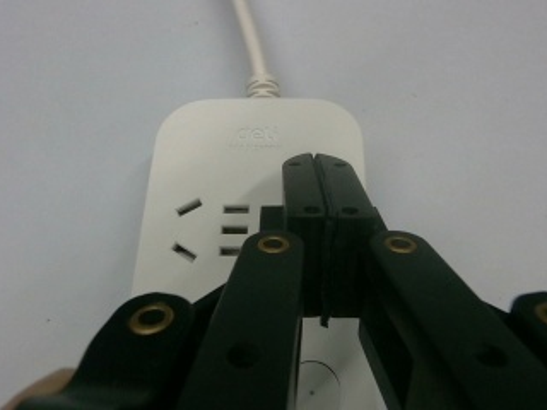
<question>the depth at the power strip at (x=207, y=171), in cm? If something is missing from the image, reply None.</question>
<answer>That's 12.0 cm.</answer>
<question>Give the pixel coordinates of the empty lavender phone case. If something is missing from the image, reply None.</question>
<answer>None</answer>
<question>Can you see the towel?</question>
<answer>Nope.</answer>
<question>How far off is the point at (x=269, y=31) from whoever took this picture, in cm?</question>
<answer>Roughly 17.8 cm from the viewpoint.</answer>
